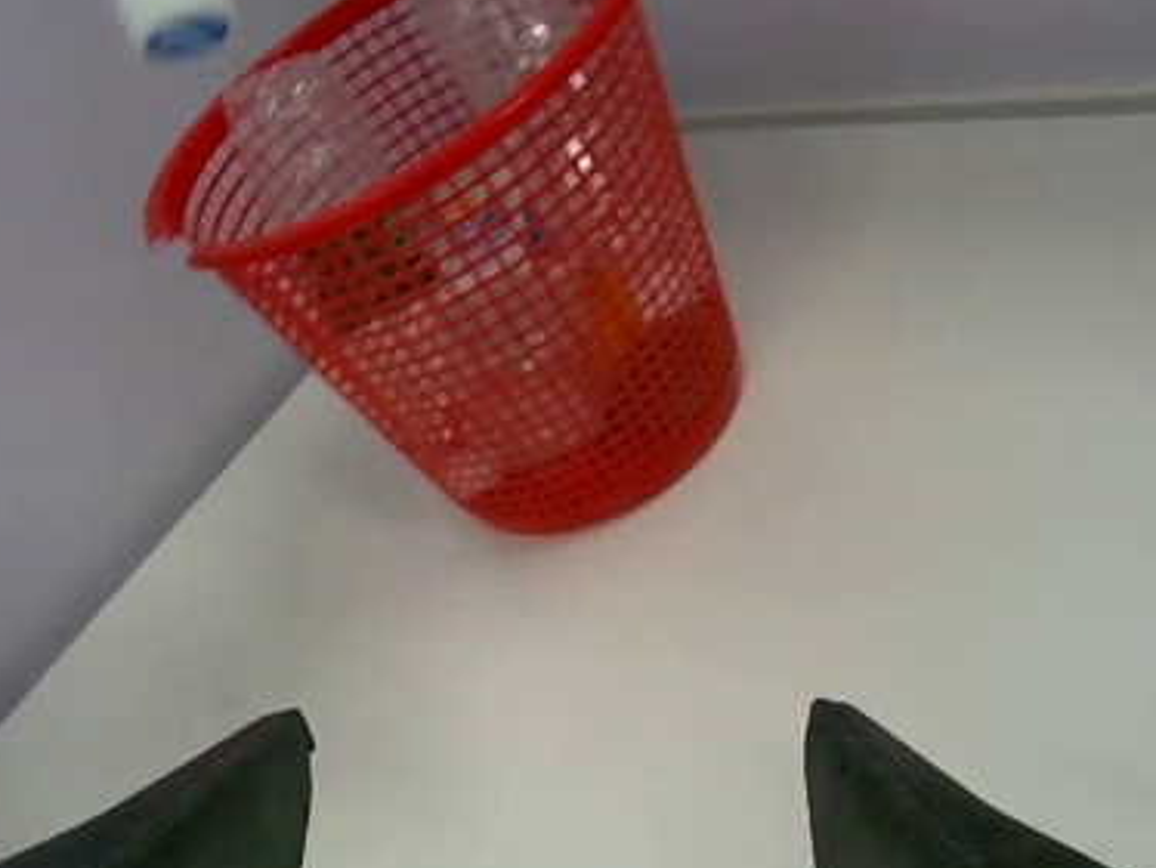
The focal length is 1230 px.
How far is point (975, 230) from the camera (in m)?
0.63
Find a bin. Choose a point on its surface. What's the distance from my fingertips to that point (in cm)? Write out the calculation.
Where the fingertips would meet: pixel (556, 735), depth: about 14.9 cm
Bin: pixel (502, 230), depth: about 47.3 cm
Forward = object depth - fingertip depth = 47.3 - 14.9 = 32.4 cm
Right of the fingertips: about -3.2 cm
Down from the fingertips: about -15.4 cm
Straight-line distance = sqrt(forward^2 + right^2 + down^2) = sqrt(32.4^2 + (-3.2)^2 + (-15.4)^2) = 36.0 cm
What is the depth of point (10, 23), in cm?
69.3
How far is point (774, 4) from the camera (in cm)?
76.2
